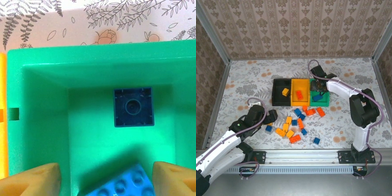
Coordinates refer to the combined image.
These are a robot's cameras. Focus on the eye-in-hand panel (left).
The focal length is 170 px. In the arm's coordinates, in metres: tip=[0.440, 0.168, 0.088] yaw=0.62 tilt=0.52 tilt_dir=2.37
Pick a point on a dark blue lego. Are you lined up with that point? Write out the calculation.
Dark blue lego: at (133, 106)
Going straight down, the gripper lands at: (113, 149)
Offset right in the picture ≈ 0.018 m
Offset up in the picture ≈ 0.037 m
Picture right, in the arm's axes = (cos(yaw), sin(yaw)) = (cos(0.62), sin(0.62)) = (0.814, 0.581)
Picture up, in the arm's axes = (-sin(yaw), cos(yaw)) = (-0.581, 0.814)
Move = offset right * picture right + offset up * picture up = 0.018 * (0.814, 0.581) + 0.037 * (-0.581, 0.814) = (-0.007, 0.041) m
Goal = tip + move = (0.440, 0.168) + (-0.007, 0.041) = (0.433, 0.209) m
Length of the move = sqrt((-0.007)^2 + 0.041^2) = 0.042 m
Lined up (within 0.02 m)? 0.042 >= 0.02, so no
